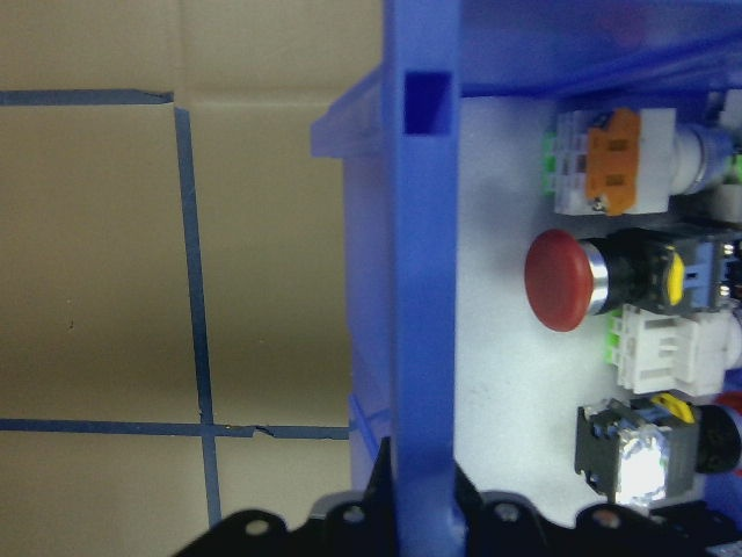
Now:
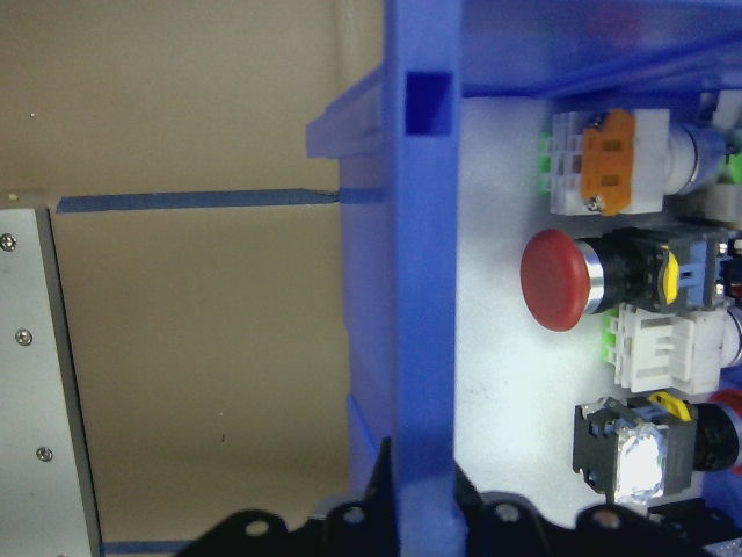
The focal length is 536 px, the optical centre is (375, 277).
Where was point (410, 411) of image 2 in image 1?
moved
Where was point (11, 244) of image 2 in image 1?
out of view
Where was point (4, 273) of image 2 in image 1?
out of view
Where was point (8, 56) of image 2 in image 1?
out of view
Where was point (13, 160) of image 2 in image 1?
out of view
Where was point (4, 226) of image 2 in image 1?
out of view
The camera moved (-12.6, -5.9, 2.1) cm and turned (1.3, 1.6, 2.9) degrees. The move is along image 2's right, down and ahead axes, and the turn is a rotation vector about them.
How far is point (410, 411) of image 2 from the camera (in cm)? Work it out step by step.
Match in image 1: it moved, so can't triangulate
Depth ≈ 10.9 cm
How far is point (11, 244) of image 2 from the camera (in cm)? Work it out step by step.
Match in image 1: out of view, so can't triangulate
Depth ≈ 32.1 cm
